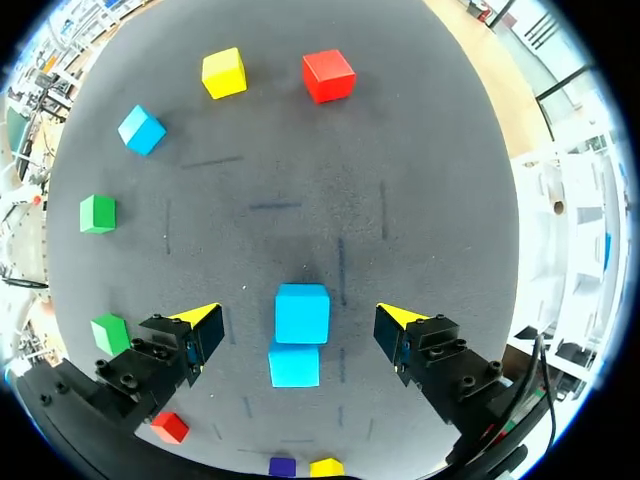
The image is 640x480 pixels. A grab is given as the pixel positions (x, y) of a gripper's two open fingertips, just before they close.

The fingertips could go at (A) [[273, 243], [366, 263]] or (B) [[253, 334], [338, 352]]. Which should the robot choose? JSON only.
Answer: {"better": "B", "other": "misses"}

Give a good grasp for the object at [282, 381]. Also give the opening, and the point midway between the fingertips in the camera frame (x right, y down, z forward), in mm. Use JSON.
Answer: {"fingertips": [[259, 325], [338, 335]], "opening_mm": 54, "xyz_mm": [-5, 67, 132]}

